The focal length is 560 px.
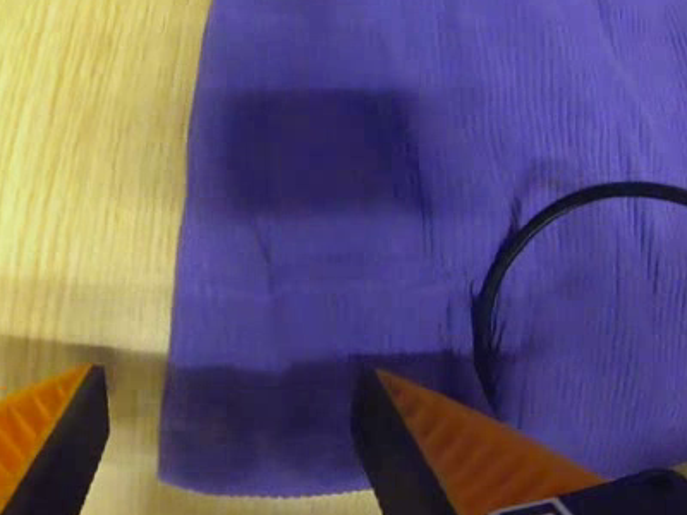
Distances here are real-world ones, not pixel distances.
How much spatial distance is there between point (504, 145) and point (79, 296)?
147mm

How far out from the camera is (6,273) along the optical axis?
150 millimetres

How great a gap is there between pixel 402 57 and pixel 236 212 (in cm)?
8.2

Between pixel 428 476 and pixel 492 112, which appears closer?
pixel 428 476

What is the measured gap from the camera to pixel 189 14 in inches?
6.59

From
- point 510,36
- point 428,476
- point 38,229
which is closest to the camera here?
point 428,476

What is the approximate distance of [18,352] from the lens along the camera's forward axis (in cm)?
14.8

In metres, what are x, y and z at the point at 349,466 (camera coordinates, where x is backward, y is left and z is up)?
(-0.159, -0.005, -0.073)

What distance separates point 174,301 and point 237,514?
0.083 meters

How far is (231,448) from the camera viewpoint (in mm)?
154

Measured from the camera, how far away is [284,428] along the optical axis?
15.7 centimetres

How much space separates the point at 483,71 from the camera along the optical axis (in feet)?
0.581

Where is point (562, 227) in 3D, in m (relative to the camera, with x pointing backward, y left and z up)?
(-0.174, -0.074, 0.009)

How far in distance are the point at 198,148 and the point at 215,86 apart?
2.5 centimetres

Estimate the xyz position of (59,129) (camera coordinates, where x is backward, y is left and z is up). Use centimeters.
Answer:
(-15.6, 9.2, 4.6)

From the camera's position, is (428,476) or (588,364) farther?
(588,364)

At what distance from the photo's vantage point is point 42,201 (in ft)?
0.503

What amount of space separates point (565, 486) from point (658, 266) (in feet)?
0.368

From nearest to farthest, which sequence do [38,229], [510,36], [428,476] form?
1. [428,476]
2. [38,229]
3. [510,36]

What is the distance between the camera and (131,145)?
6.30 inches

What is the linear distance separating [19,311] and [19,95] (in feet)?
0.276

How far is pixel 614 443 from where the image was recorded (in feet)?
0.553
